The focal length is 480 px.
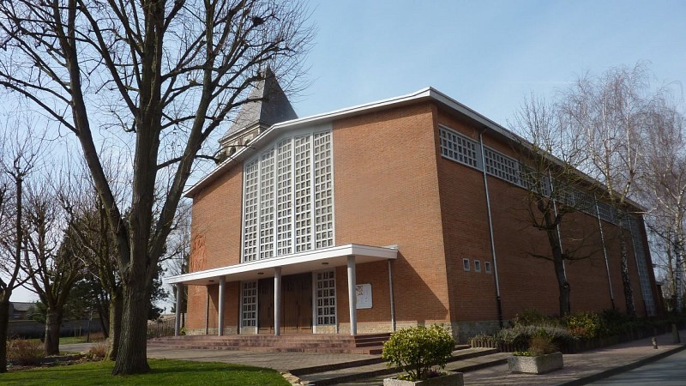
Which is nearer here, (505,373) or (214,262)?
(505,373)

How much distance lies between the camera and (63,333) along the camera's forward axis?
1810 inches

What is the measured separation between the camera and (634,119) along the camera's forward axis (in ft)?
71.4

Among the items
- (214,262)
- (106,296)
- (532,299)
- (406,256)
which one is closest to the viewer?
(406,256)

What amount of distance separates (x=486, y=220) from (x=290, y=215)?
8.27 m

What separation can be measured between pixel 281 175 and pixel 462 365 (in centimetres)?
1254

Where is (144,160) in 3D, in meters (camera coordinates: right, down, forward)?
(-4.35, -0.71, 10.46)

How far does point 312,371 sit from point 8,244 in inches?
544

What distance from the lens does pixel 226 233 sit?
954 inches

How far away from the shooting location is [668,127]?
22.5 m

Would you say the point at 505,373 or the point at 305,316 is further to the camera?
the point at 305,316

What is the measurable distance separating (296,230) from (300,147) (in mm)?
3747

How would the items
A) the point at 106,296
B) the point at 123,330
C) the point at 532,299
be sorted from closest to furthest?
the point at 123,330, the point at 532,299, the point at 106,296

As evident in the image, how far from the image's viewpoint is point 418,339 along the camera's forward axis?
800 cm

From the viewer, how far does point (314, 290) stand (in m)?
19.4

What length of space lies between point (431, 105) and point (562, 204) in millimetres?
7542

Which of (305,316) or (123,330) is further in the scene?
(305,316)

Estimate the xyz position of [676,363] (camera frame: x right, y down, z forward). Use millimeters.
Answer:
(8796, 4483, 12562)

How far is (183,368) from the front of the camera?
1078 centimetres

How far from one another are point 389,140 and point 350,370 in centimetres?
961

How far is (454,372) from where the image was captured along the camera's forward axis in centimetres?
836

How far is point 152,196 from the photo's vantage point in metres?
10.6

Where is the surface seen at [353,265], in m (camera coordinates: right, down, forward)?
(0.36, 2.41, 15.84)
